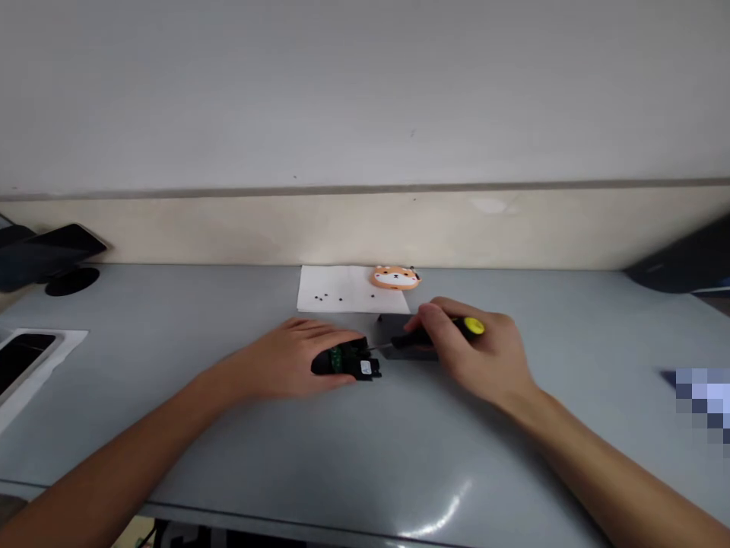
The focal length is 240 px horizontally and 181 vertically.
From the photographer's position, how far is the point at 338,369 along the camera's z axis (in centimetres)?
29.7

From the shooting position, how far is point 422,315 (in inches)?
8.76

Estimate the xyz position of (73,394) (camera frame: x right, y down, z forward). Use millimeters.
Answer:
(-354, 203, 207)

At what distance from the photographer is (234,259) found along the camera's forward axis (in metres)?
0.389

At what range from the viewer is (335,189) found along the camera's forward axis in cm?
31.3

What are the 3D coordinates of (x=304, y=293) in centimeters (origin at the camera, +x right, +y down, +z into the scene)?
(-9.8, 4.3, 38.0)

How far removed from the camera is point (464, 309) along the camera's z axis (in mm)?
234

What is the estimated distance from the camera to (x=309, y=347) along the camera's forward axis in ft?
0.809

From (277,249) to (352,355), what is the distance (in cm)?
24.3

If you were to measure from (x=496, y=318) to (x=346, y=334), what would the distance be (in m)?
0.143

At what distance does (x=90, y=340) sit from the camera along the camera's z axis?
252 mm

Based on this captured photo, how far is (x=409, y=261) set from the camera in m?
0.449

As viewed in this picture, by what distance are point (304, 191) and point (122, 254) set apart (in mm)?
378

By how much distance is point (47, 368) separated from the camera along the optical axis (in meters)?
0.210

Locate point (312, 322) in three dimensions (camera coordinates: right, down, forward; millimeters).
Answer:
(-67, 81, 296)
